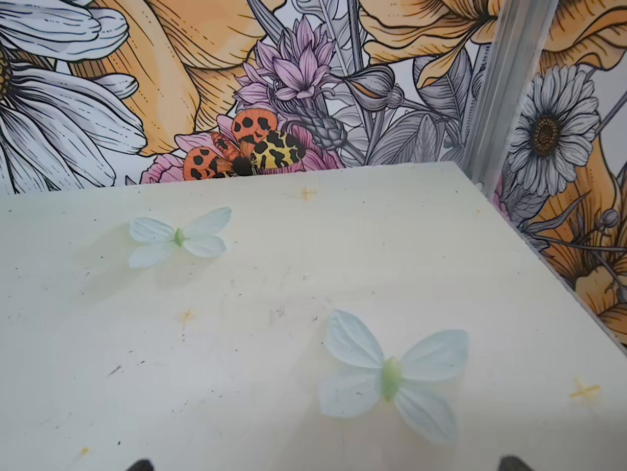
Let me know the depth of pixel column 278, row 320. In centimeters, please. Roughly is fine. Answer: 26 centimeters
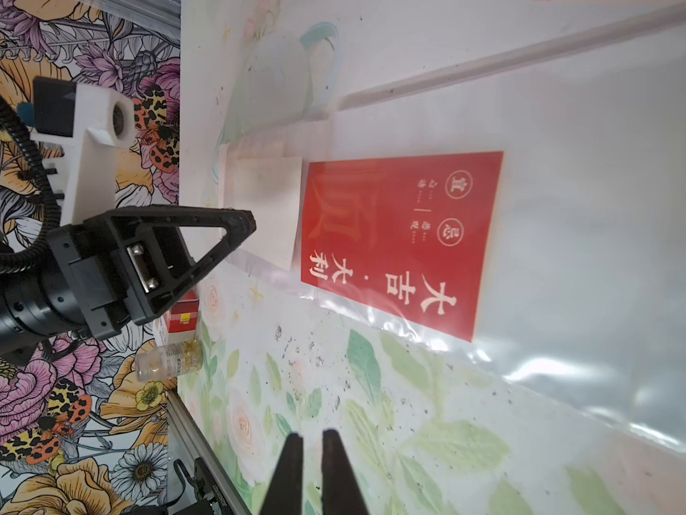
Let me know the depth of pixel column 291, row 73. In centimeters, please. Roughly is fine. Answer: 31 centimeters
